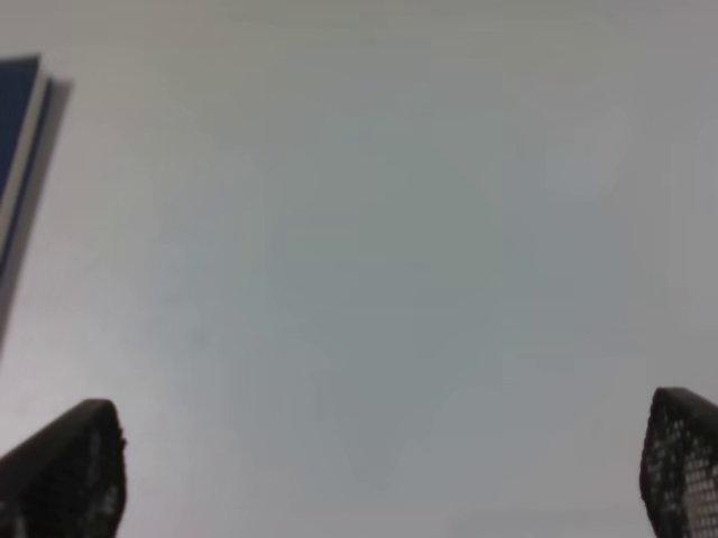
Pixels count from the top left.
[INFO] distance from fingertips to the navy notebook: 40cm
